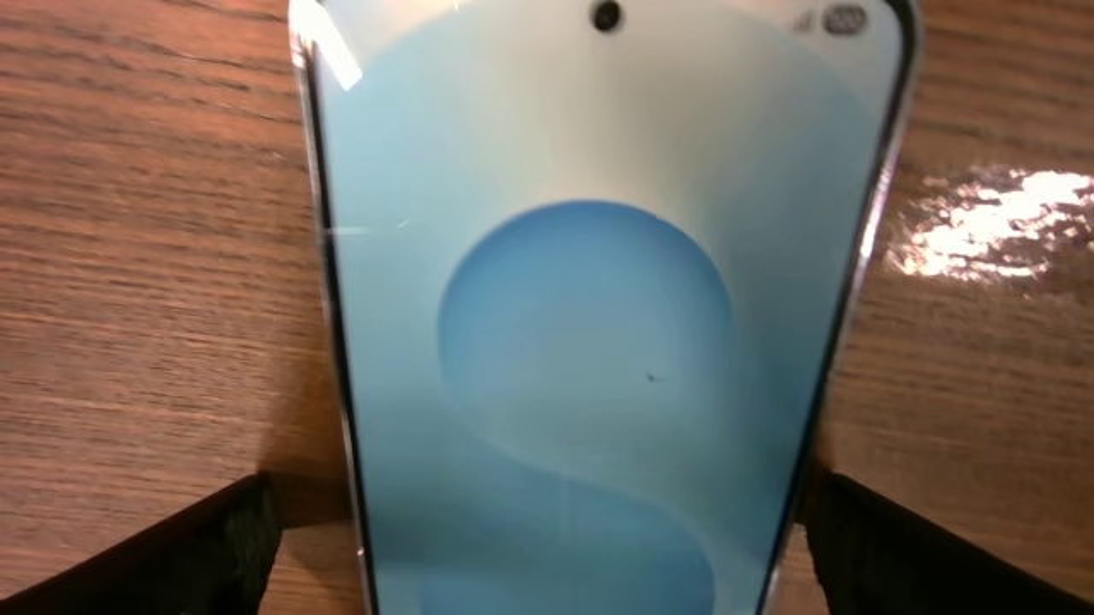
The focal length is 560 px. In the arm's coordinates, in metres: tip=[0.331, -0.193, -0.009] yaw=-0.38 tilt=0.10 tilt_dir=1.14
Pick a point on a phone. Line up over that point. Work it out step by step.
Phone: at (602, 163)
Going straight down, the gripper lands at: (541, 501)
Gap right in the picture ≈ 0.008 m
Gap up in the picture ≈ 0.057 m
Picture right, in the arm's axes = (cos(yaw), sin(yaw)) = (cos(-0.38), sin(-0.38)) = (0.929, -0.371)
Picture up, in the arm's axes = (-sin(yaw), cos(yaw)) = (0.371, 0.929)
Move = gap right × picture right + gap up × picture up = 0.008 × (0.929, -0.371) + 0.057 × (0.371, 0.929) = (0.029, 0.050) m
Goal = tip + move = (0.331, -0.193) + (0.029, 0.050) = (0.360, -0.143) m
Length of the move = √(0.029² + 0.050²) = 0.058 m
Lined up before moving (within 0.02 m)? 0.058 ≥ 0.02, so no
